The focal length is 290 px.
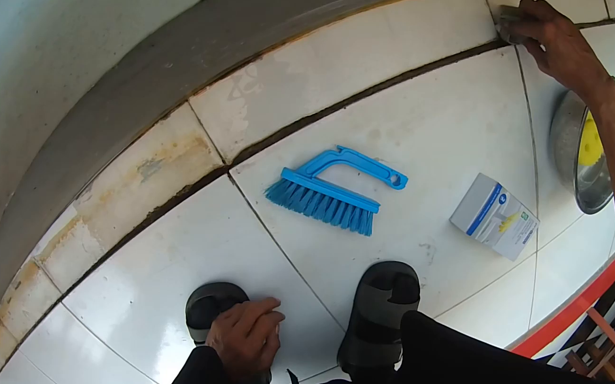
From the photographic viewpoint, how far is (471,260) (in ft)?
1.349

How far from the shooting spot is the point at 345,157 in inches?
12.34

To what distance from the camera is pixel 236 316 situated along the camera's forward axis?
0.320 m

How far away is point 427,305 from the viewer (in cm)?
43.1

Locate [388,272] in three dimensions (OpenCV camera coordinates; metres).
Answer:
(0.110, 0.109, 0.375)

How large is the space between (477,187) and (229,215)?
32.8cm

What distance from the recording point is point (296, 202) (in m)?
0.308

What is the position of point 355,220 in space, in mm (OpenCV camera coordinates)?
(54, 32, 325)

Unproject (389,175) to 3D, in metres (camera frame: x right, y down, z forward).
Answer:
(0.093, -0.019, 0.326)

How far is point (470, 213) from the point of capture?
366 millimetres

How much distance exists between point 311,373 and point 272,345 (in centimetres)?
19.9

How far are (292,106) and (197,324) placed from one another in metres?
0.309

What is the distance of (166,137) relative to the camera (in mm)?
309

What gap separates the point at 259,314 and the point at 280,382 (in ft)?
0.775

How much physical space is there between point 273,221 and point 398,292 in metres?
0.196

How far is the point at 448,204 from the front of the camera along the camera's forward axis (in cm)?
36.3

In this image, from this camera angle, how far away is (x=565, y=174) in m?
0.306

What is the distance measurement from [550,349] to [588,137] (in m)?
0.838
